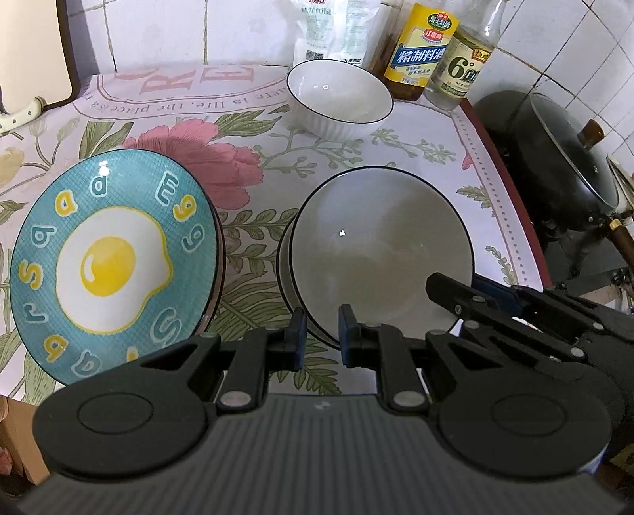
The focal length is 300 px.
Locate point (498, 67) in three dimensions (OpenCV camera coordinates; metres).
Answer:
(0.325, -0.329, 0.396)

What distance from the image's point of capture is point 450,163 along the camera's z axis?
366mm

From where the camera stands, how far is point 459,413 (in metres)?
0.05

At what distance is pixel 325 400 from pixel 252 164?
10.62 inches

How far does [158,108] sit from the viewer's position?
0.30 meters

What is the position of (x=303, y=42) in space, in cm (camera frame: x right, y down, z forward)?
(-2.3, -27.1, 32.4)

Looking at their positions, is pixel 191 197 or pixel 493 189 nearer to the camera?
pixel 191 197

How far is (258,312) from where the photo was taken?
233mm

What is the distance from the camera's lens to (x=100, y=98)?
291 millimetres

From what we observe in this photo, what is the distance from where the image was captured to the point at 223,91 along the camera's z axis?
0.34 meters

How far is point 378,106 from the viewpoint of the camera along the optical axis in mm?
311

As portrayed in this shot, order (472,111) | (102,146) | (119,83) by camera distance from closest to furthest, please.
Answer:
1. (102,146)
2. (119,83)
3. (472,111)

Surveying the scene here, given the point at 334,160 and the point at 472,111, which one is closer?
the point at 334,160

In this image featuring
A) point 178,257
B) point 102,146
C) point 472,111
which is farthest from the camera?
point 472,111

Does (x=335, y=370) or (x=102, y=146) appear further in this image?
(x=102, y=146)

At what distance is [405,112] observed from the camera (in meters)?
0.39

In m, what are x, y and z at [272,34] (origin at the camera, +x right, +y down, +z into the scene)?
(-0.069, -0.301, 0.337)

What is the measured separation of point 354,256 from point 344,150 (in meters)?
0.17

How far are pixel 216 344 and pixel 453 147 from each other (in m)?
0.41

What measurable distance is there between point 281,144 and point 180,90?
17.3 cm

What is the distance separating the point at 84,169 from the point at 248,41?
287mm

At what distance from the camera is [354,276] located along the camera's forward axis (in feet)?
0.68

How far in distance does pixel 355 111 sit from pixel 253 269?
0.23 metres
